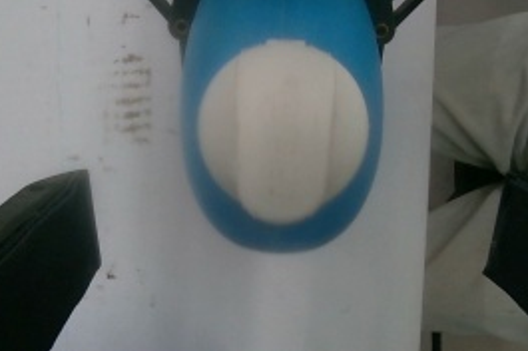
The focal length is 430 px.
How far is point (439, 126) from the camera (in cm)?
48.7
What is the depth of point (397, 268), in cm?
34.7
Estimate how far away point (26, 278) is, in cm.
7.0
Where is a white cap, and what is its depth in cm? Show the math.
Pixel: (281, 128)
Opposite edges: (224, 69), (344, 189)
Size in pixels = sqrt((344 - 224)**2 + (189 - 69)**2) = 170 px
Real size ~ 3.0 cm
Distance from the camera = focal length * real size / size in pixels = 430 * 3.0 / 170 = 7.6 cm
